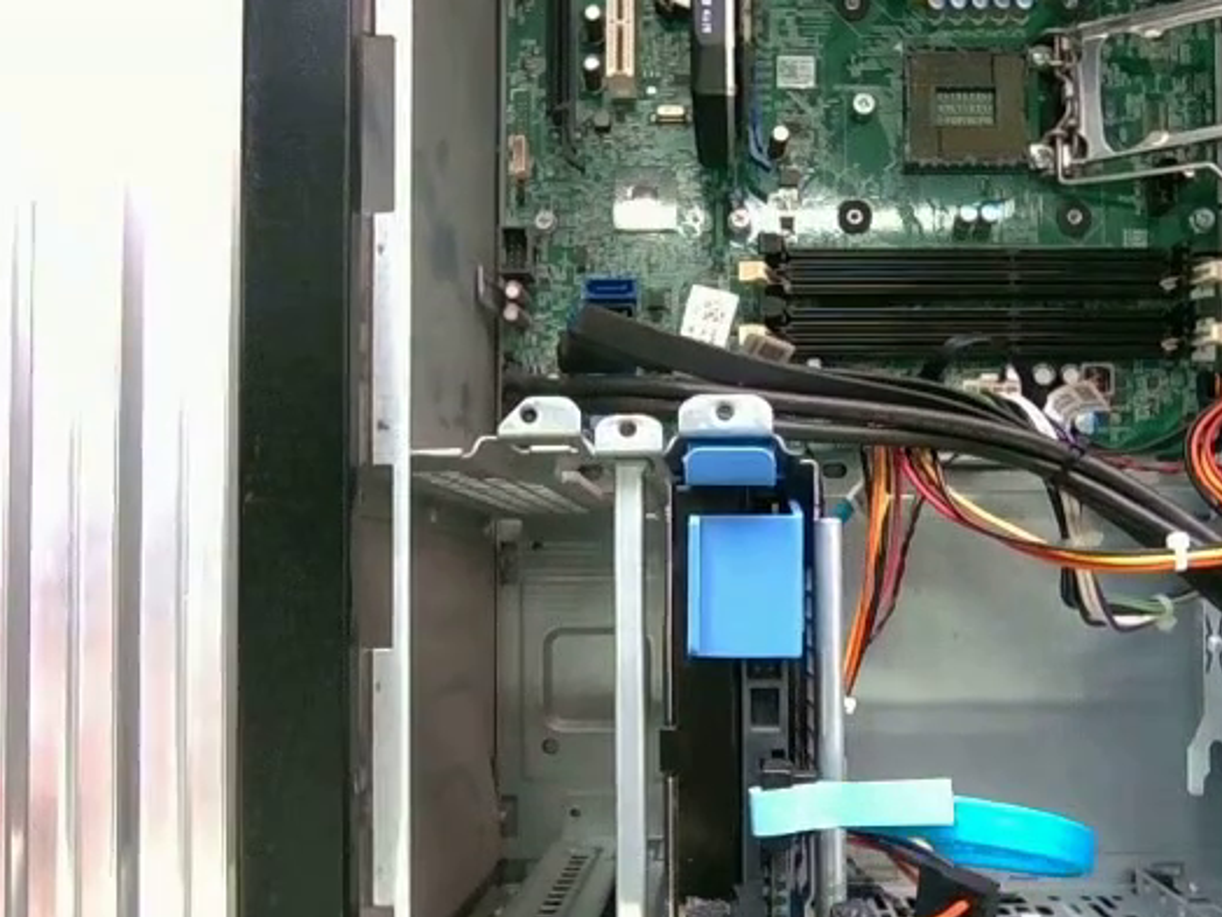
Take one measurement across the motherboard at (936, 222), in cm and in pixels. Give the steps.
Actual span ≈ 24.3 cm
Edge pixels: (505, 219), (1221, 225)
Span in the image = √((1221 − 505)² + (225 − 219)²) = 716 px
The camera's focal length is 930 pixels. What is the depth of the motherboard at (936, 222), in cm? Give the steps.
Distance = focal length × actual span / span in the image = 930 × 24.3 / 716 = 31.6 cm
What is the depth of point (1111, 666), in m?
0.327
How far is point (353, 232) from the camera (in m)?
0.155
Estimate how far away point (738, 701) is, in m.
0.174
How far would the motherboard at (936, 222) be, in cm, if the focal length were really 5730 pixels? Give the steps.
Distance = focal length × actual span / span in the image = 5730 × 24.3 / 716 = 194.5 cm
